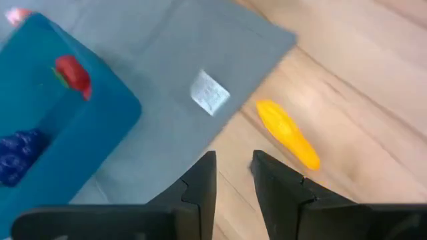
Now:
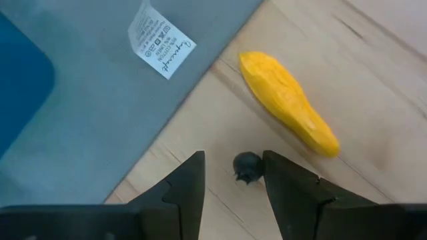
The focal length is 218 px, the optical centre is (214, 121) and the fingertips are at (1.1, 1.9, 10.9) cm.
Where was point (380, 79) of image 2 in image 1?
[351, 120]
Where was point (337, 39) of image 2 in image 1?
[323, 94]
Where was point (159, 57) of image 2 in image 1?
[207, 101]
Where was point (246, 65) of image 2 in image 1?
[261, 108]
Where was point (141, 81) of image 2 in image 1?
[195, 116]
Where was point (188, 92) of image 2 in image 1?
[224, 124]
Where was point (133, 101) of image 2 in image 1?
[189, 128]
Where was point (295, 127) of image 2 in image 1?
[293, 149]
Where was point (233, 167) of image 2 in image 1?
[251, 174]
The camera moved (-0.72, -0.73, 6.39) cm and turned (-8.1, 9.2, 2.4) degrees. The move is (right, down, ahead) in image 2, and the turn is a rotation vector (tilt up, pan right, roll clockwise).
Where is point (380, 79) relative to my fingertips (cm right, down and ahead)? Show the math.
Match in image 1: (351, 120)
Lens distortion: small
Without the rotation = (351, 120) rotated by (8.1, -9.2, -2.4) degrees = (307, 86)
Disparity in x = 307 − 380 = -73 px
Pixels from centre = 307 − 214 = 93 px
Depth = (focal length × move right − pixels from centre × move ahead) ÷ disparity = (218 × (-0.72) − 93 × 6.39) ÷ (-73) = (-156.96 − 594.27) ÷ (-73) = -751.23 ÷ (-73) = 10.3 cm
Right of the camera ≈ 8.0 cm
Down from the camera ≈ -2.0 cm
Offset = (right, down, depth) − fingertips = (8.0, -2.0, 10.3) − (1.1, 1.9, 10.9) = (6.9, -3.9, -0.6) cm
If I closed now, would that point be between the fingertips? no
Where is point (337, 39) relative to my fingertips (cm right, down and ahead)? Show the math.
Match in image 1: (323, 94)
Lens distortion: small
Without the rotation = (323, 94) rotated by (8.1, -9.2, -2.4) degrees = (283, 61)
Disparity in x = 283 − 337 = -54 px
Pixels from centre = 283 − 214 = 69 px
Depth = (focal length × move right − pixels from centre × move ahead) ÷ disparity = (218 × (-0.72) − 69 × 6.39) ÷ (-54) = (-156.96 − 440.91) ÷ (-54) = -597.87 ÷ (-54) = 11.1 cm
Right of the camera ≈ 6.4 cm
Down from the camera ≈ -4.3 cm
Offset = (right, down, depth) − fingertips = (6.4, -4.3, 11.1) − (1.1, 1.9, 10.9) = (5.3, -6.2, 0.2) cm
If I closed now, would that point be between the fingertips? no
